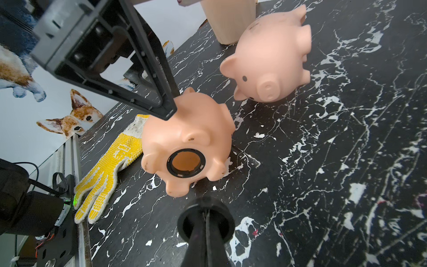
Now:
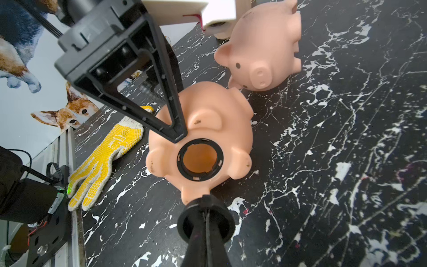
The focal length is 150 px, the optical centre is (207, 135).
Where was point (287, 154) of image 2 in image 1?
[297, 172]
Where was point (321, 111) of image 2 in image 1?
[331, 126]
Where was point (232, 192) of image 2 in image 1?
[241, 211]
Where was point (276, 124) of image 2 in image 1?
[285, 138]
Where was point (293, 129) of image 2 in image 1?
[303, 144]
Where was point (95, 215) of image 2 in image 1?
[101, 228]
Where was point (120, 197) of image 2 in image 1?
[126, 211]
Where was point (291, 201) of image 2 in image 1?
[303, 223]
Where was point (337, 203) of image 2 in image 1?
[352, 228]
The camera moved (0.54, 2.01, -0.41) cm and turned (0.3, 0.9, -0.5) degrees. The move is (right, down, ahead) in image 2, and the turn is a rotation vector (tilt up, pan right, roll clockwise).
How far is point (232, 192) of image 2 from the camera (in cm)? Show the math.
In image 1: (241, 211)
Lens distortion: small, but non-square pixels can throw off triangulation
Depth by eye ≈ 17.8 cm
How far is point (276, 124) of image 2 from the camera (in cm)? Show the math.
In image 1: (285, 138)
Lens distortion: small
Corrected for the turn = (285, 138) rotated by (-0.3, -0.9, 0.5) degrees = (282, 139)
Disparity in y = 139 - 124 = 15 px
Pixels from centre = 139 - 135 = 4 px
Depth = (focal length * move down - pixels from centre * move ahead) / disparity = (150 * 2.01 - 4 * (-0.41)) / 15 = (301.5 - (-1.64)) / 15 = 303.14 / 15 = 20.2 cm
